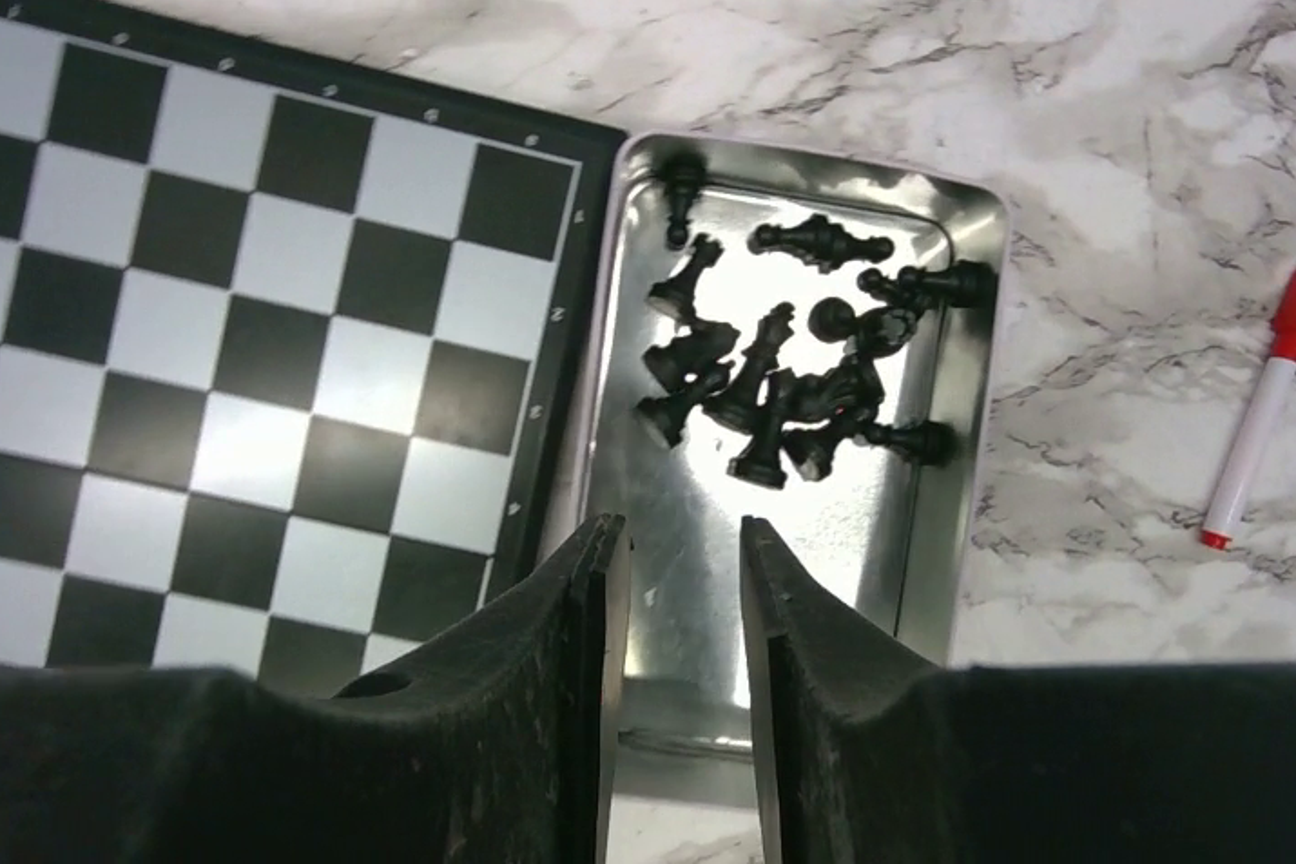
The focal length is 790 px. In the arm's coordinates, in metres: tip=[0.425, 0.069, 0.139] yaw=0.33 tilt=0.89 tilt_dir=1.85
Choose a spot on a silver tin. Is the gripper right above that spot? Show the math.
Silver tin: pixel (662, 538)
Where the gripper would land: (674, 495)
Gap right in the image ≈ -0.004 m
Gap up in the image ≈ -0.015 m
Image right, in the arm's axes = (cos(yaw), sin(yaw)) = (cos(0.33), sin(0.33)) = (0.946, 0.324)
Image up, in the arm's axes = (-sin(yaw), cos(yaw)) = (-0.324, 0.946)
Move = gap right * image right + gap up * image up = -0.004 * (0.946, 0.324) + (-0.015) * (-0.324, 0.946) = (0.001, -0.015) m
New position = tip + move = (0.425, 0.069) + (0.001, -0.015) = (0.426, 0.054) m
Length of the move = sqrt(0.001^2 + (-0.015)^2) = 0.015 m
Lined up (within 0.02 m)? 0.015 < 0.02, so yes
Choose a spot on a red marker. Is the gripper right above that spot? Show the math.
Red marker: pixel (1269, 403)
Where the gripper would land: (674, 495)
Gap right in the image ≈ 0.211 m
Gap up in the image ≈ 0.030 m
Image right, in the arm's axes = (cos(yaw), sin(yaw)) = (cos(0.33), sin(0.33)) = (0.946, 0.324)
Image up, in the arm's axes = (-sin(yaw), cos(yaw)) = (-0.324, 0.946)
Move = gap right * image right + gap up * image up = 0.211 * (0.946, 0.324) + 0.030 * (-0.324, 0.946) = (0.190, 0.097) m
New position = tip + move = (0.425, 0.069) + (0.190, 0.097) = (0.615, 0.166) m
Length of the move = sqrt(0.190^2 + 0.097^2) = 0.213 m
Lined up (within 0.02 m)? 0.213 >= 0.02, so no
